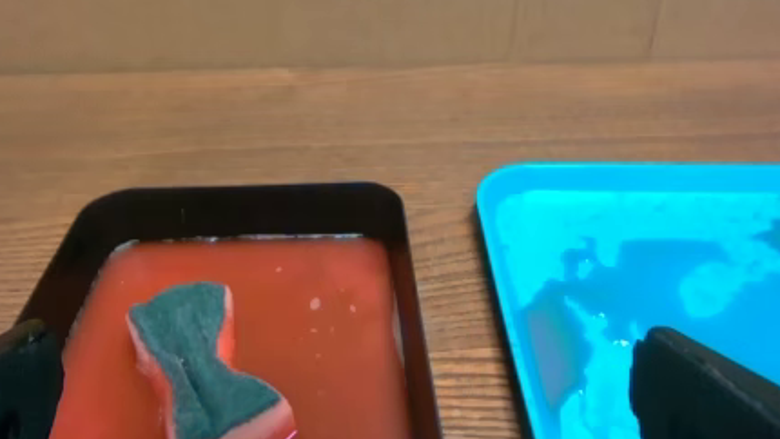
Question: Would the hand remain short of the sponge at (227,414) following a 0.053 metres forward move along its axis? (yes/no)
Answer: yes

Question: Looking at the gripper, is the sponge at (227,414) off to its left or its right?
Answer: Looks like left.

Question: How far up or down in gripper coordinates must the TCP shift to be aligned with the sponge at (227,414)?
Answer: It's 0.130 metres down.

